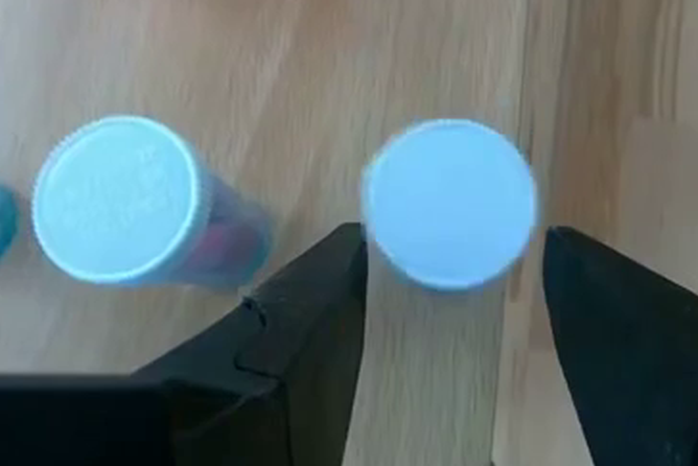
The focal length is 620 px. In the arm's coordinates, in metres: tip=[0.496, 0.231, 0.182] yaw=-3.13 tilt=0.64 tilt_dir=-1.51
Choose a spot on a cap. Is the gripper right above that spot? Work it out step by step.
Cap: pixel (451, 202)
Spot straight below the gripper: (468, 255)
Gap right in the picture ~ -0.003 m
Gap up in the picture ~ 0.007 m
Picture right, in the arm's axes = (cos(yaw), sin(yaw)) = (cos(-3.13), sin(-3.13)) = (-1.000, -0.012)
Picture up, in the arm's axes = (-sin(yaw), cos(yaw)) = (0.012, -1.000)
Move = gap right * picture right + gap up * picture up = -0.003 * (-1.000, -0.012) + 0.007 * (0.012, -1.000) = (0.003, -0.007) m
Target = tip + move = (0.496, 0.231) + (0.003, -0.007) = (0.499, 0.224) m
Length of the move = sqrt(0.003**2 + (-0.007)**2) = 0.008 m
Lined up (within 0.02 m)? 0.008 < 0.02, so yes
